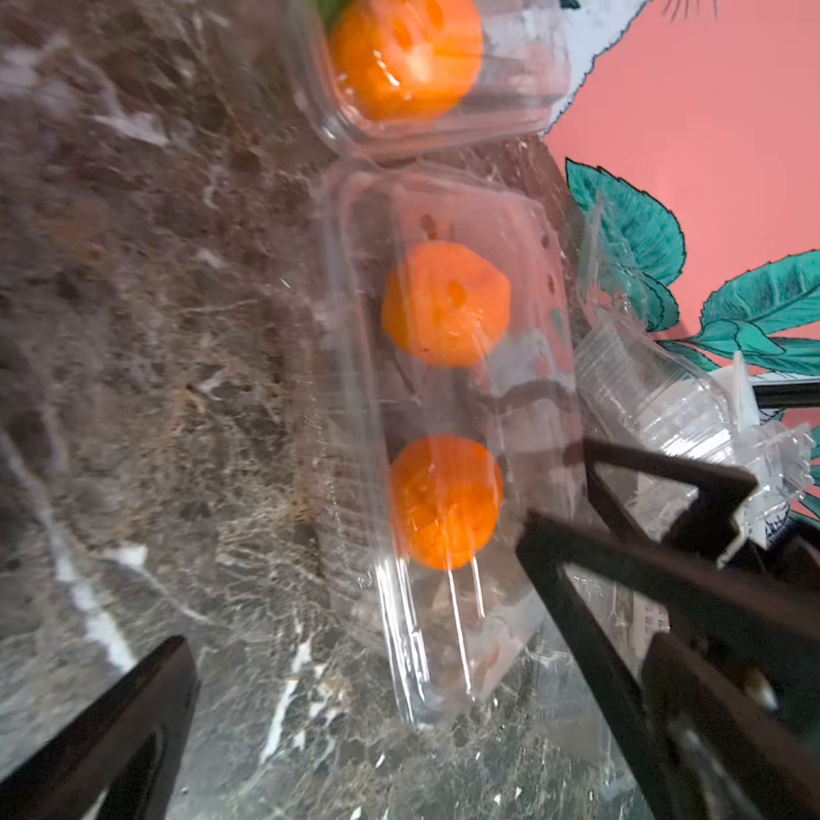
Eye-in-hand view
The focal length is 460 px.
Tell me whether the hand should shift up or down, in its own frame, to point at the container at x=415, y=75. up
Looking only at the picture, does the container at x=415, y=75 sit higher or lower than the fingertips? higher
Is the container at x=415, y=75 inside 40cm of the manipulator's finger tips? yes
